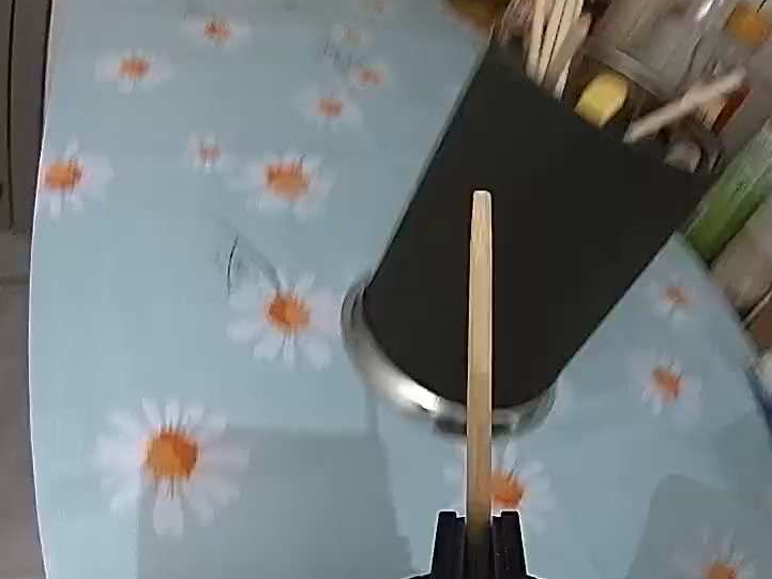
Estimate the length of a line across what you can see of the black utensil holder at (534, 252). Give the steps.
Physical span ≈ 9.5 cm
Opposite edges: (408, 203), (600, 325)
Span in pixels = sqrt((600 - 408)^2 + (325 - 203)^2) = 227 px
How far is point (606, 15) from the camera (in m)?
0.56
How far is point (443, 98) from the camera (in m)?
0.52
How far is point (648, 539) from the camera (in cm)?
32.1
